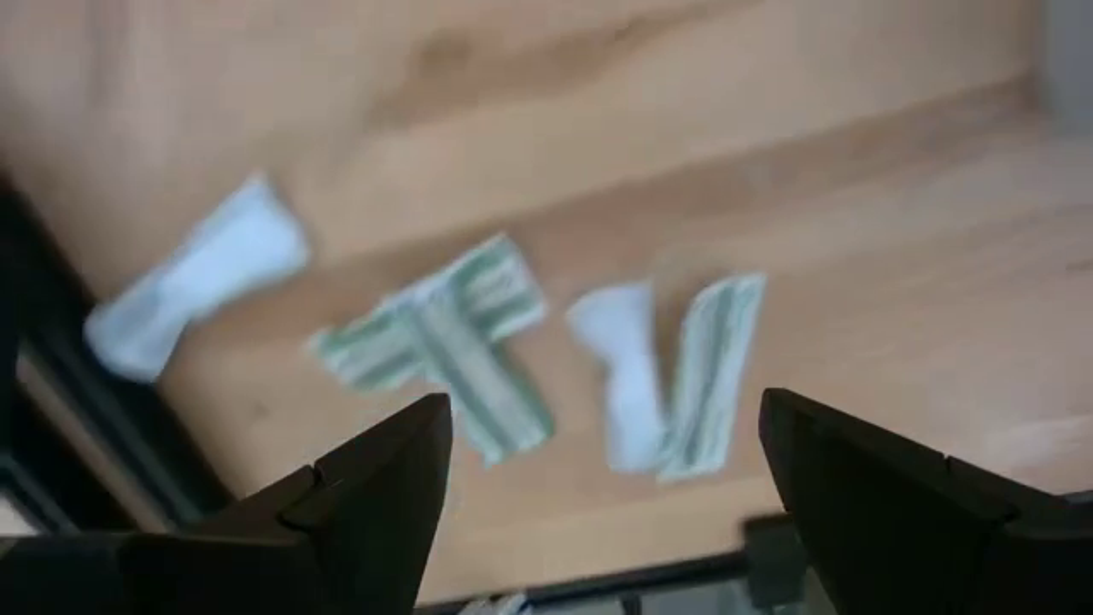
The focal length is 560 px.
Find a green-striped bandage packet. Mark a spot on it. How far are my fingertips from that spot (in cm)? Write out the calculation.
Where the fingertips would meet: pixel (602, 410), depth ≈ 11.0 cm
Green-striped bandage packet: pixel (723, 315), depth ≈ 19.9 cm
Ahead = object depth - fingertip depth = 19.9 - 11.0 = 8.9 cm
Right of the fingertips ≈ 5.2 cm
Down from the fingertips ≈ -1.8 cm
Straight-line distance = sqrt(ahead^2 + right^2 + down^2) = sqrt(8.9^2 + 5.2^2 + (-1.8)^2) = 10.5 cm
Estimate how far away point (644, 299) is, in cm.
19.8
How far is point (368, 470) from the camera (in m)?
0.072
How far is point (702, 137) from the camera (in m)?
0.174
